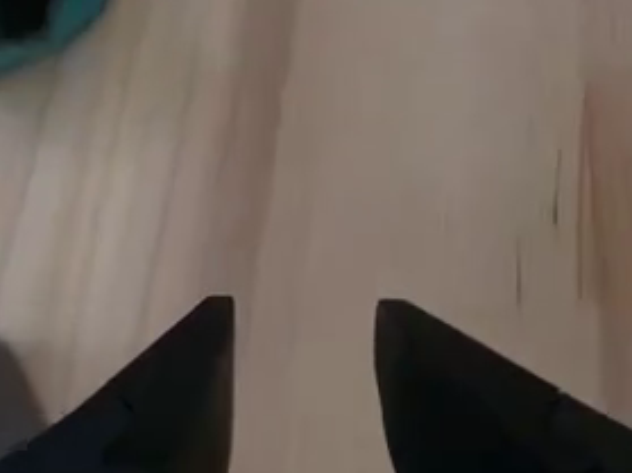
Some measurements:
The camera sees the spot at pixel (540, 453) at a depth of 7 centimetres.
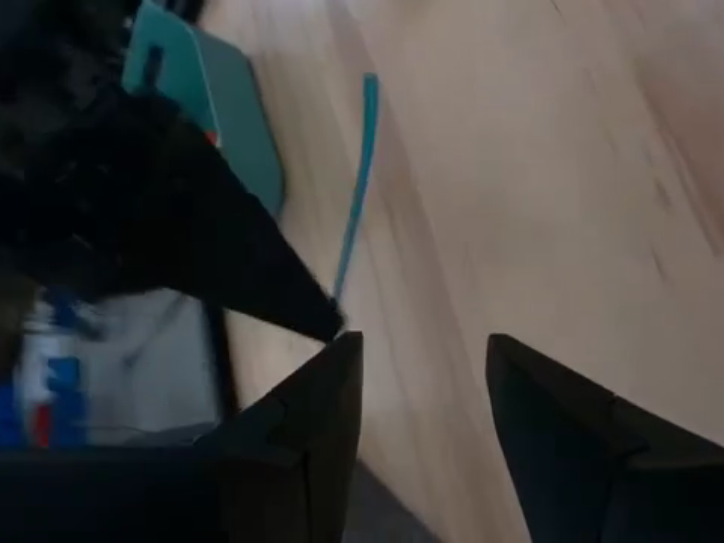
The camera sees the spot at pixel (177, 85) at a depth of 45 centimetres.
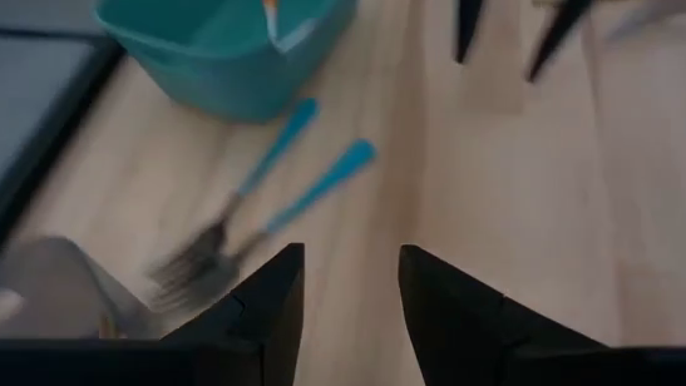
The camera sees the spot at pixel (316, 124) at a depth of 30 centimetres.
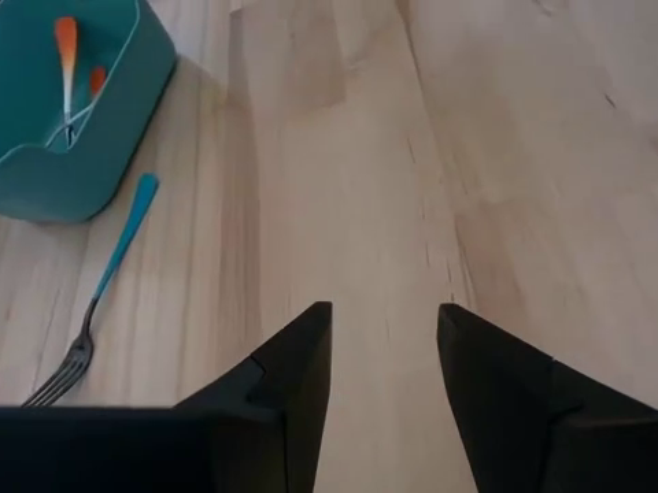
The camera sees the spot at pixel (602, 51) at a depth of 22 centimetres.
